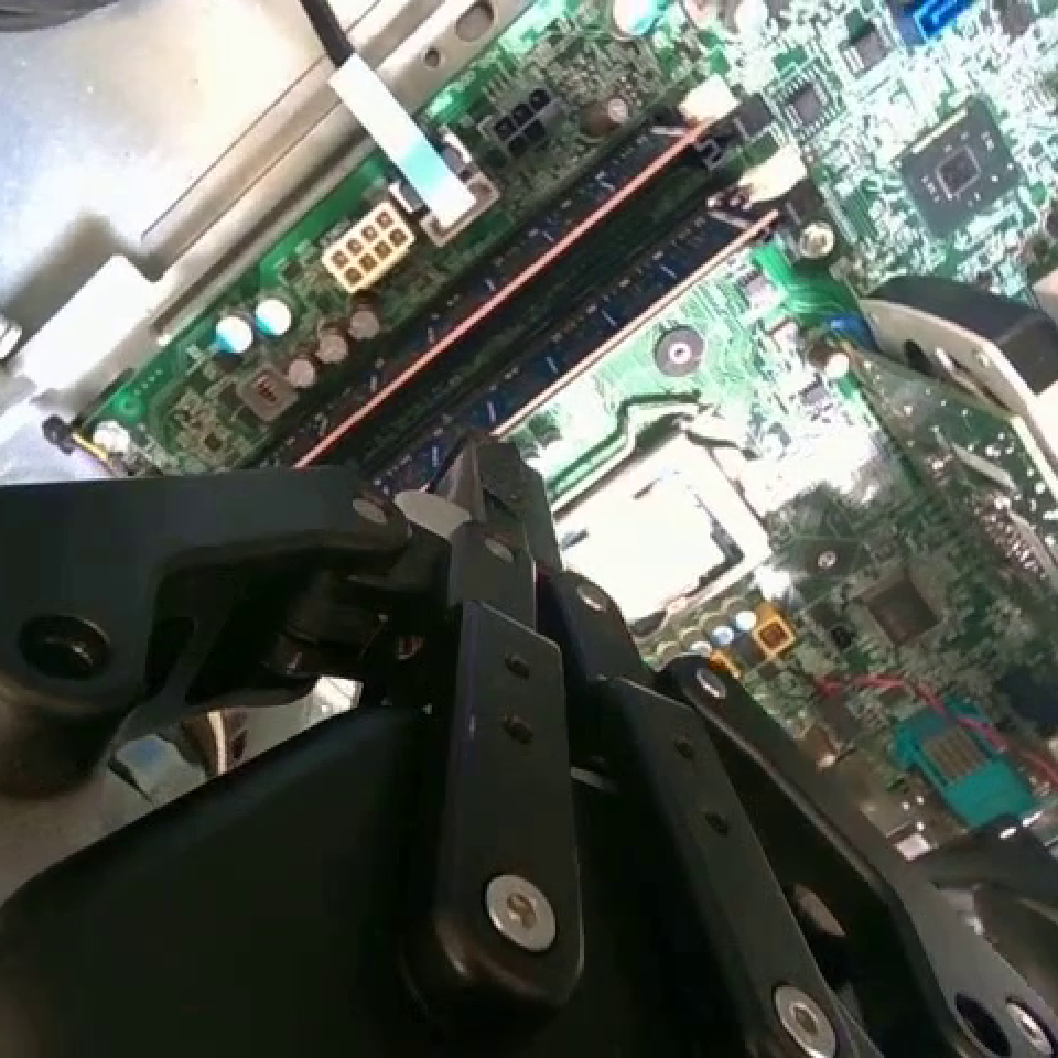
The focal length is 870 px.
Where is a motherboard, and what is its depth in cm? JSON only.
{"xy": [699, 177], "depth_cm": 18.7}
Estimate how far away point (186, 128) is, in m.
0.20
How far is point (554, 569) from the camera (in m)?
0.13
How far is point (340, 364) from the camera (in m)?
0.20
